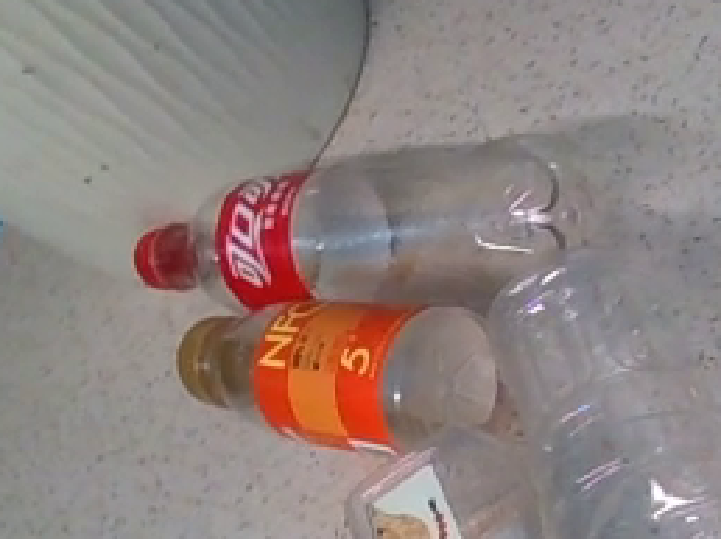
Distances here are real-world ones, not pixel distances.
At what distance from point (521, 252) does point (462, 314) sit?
31mm

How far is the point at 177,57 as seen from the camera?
20.01 inches

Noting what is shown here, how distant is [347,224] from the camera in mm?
446

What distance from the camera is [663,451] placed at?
12.40 inches

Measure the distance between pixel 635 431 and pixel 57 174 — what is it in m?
0.312

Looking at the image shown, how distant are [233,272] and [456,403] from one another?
0.430 ft

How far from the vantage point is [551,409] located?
0.342 meters

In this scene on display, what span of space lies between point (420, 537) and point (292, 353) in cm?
10.6

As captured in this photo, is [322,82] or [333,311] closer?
[333,311]

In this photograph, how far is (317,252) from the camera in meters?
0.452

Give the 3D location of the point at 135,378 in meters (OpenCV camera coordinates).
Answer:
(-0.113, 0.057, 0.580)

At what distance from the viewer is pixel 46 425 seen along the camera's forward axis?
0.611 metres

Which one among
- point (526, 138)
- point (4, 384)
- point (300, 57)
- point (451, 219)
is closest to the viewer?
point (451, 219)

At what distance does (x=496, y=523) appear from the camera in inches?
12.85

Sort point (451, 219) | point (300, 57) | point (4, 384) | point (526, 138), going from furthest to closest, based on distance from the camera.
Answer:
point (4, 384) > point (300, 57) > point (526, 138) > point (451, 219)

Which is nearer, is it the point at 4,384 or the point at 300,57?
the point at 300,57

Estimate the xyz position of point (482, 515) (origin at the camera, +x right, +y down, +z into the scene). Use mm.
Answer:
(37, 75, 330)

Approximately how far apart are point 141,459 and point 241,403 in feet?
0.372

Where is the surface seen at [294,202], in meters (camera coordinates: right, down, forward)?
(-0.025, -0.026, 0.458)

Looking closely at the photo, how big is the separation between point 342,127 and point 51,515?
24.4cm

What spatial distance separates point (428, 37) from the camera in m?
0.566

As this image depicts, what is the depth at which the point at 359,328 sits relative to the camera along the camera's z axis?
398mm

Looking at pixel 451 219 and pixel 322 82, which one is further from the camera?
pixel 322 82
